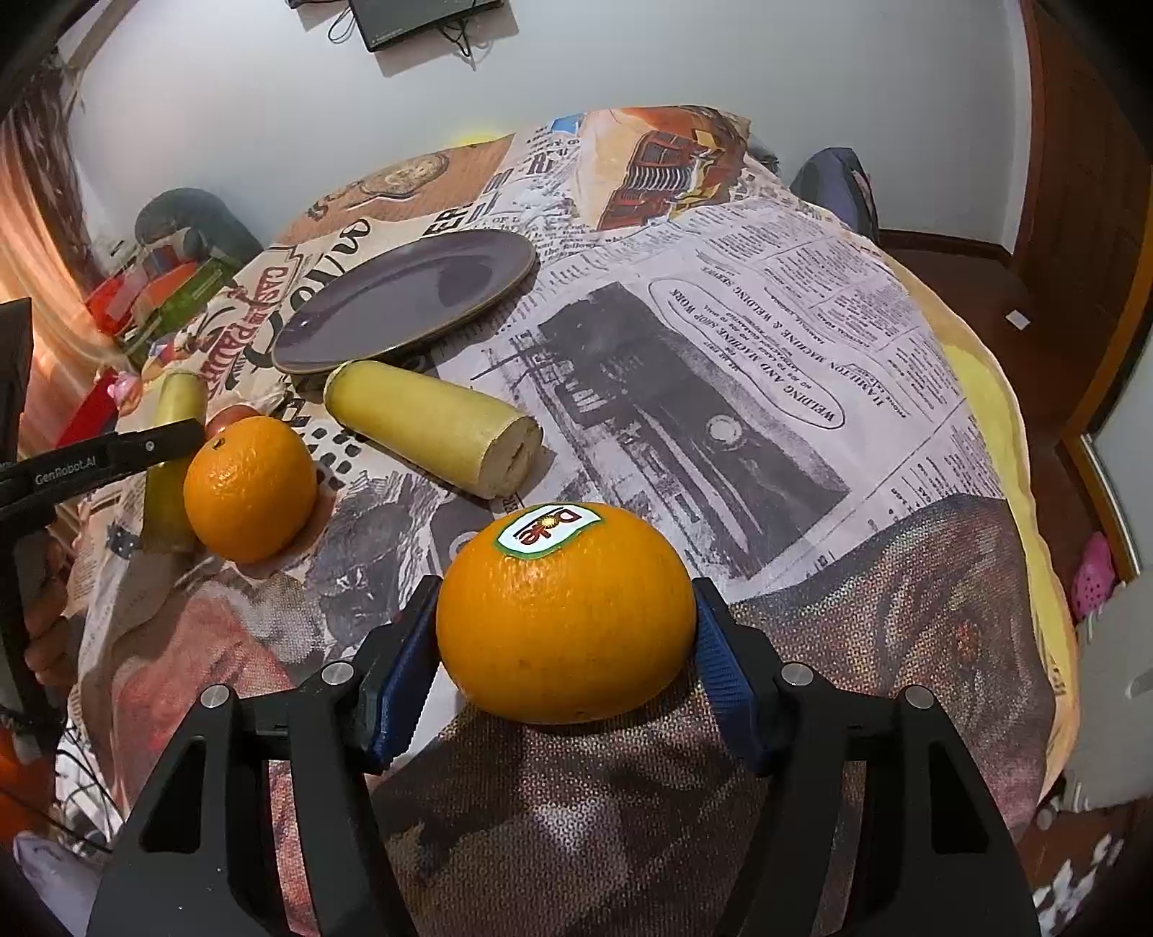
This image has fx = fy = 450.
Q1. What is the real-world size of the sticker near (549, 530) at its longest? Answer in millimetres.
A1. about 20 millimetres

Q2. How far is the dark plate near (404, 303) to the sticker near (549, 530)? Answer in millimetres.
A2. about 259 millimetres

